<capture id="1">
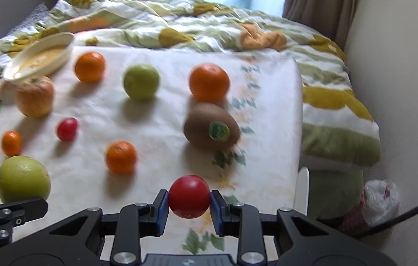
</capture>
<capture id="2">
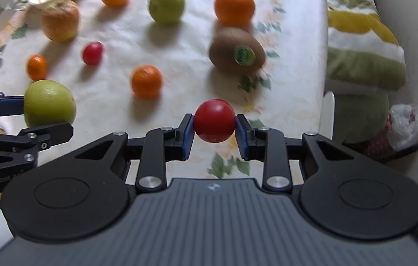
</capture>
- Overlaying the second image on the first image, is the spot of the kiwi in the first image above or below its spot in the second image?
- below
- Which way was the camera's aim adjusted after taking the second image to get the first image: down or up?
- up
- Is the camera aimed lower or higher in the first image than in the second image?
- higher
